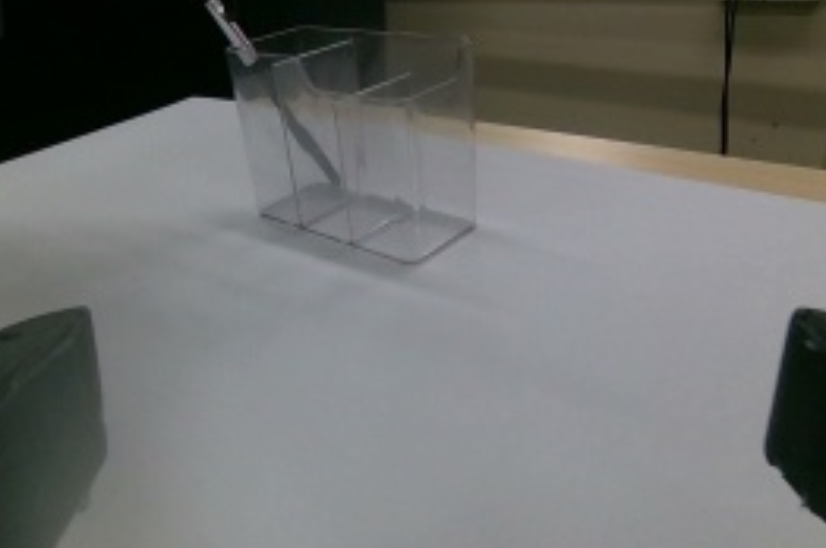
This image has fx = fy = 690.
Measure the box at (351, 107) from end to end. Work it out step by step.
True size ~ 12.1 cm
Edges: (351, 29), (351, 244)
Apparent size = 244 - 29 = 215 px
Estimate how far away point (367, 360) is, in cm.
28.1
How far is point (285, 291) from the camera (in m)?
0.338
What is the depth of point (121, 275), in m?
0.370
